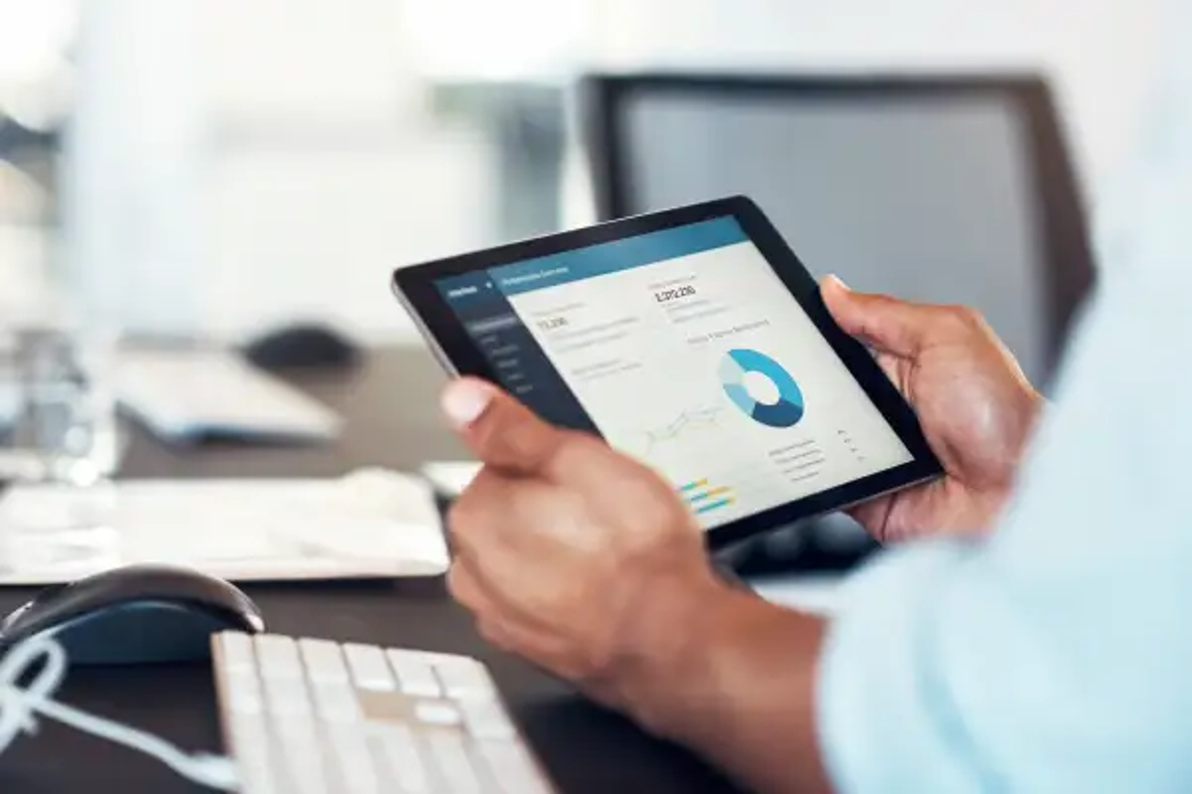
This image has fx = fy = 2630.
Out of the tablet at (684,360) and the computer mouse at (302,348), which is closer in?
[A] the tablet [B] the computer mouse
A
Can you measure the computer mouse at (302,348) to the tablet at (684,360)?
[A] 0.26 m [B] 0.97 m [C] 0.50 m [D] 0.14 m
B
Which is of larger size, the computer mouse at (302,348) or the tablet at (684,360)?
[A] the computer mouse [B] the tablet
B
